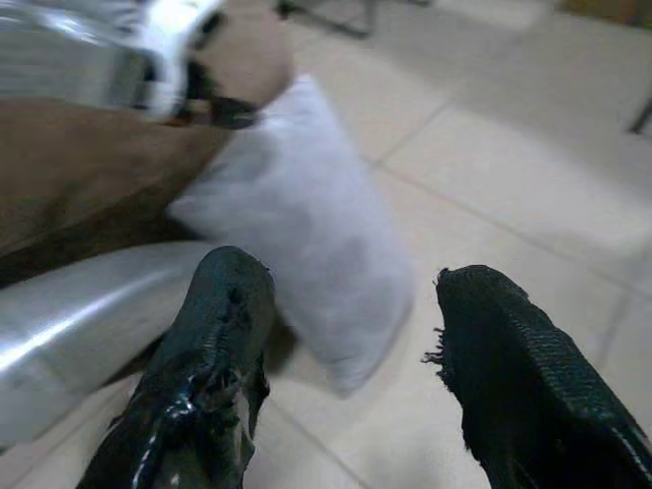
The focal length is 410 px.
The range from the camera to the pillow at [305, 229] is 49 cm.
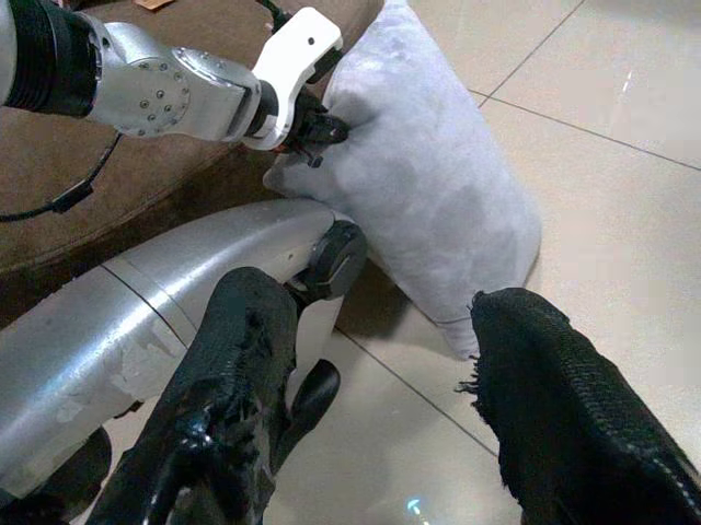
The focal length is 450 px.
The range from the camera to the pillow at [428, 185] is 47 cm.
